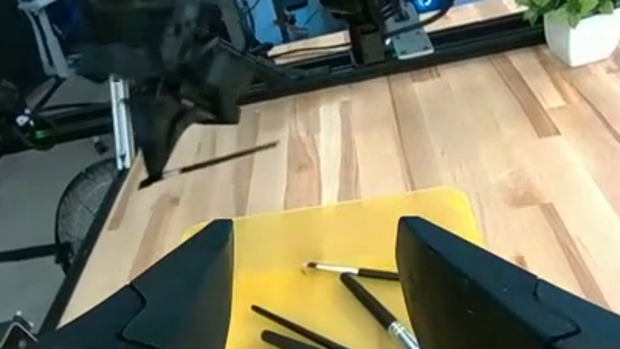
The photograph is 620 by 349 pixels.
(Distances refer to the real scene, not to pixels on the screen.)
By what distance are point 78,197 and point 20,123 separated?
1.686 feet

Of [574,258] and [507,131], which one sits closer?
[574,258]

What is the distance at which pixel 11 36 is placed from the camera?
9.723 feet

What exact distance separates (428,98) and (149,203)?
15.11 inches

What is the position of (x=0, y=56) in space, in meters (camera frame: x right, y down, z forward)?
(-1.896, -0.721, 2.934)

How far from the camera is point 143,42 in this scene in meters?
0.46

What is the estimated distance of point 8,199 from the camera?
2377mm

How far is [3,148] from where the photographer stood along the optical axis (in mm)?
831

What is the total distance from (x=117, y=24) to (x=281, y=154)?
26.6 centimetres

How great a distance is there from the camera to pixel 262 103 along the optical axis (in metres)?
0.76

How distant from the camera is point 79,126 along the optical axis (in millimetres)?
820

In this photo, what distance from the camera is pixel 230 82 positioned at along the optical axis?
471 millimetres

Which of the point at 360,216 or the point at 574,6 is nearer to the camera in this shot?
the point at 360,216

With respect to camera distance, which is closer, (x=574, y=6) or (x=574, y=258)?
(x=574, y=258)

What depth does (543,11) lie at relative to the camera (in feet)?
1.99

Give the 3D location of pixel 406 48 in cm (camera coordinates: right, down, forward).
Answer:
(13.8, -18.1, 73.2)

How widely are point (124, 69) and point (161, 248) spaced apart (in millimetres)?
220

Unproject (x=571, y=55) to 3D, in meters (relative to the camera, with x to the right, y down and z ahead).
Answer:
(0.319, -0.147, 0.633)

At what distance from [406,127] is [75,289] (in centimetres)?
42.7

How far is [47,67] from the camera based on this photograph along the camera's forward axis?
3098mm

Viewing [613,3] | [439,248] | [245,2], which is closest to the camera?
[439,248]

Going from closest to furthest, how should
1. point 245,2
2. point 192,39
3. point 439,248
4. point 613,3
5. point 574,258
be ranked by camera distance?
1. point 439,248
2. point 574,258
3. point 192,39
4. point 613,3
5. point 245,2

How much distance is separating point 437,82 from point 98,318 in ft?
2.21
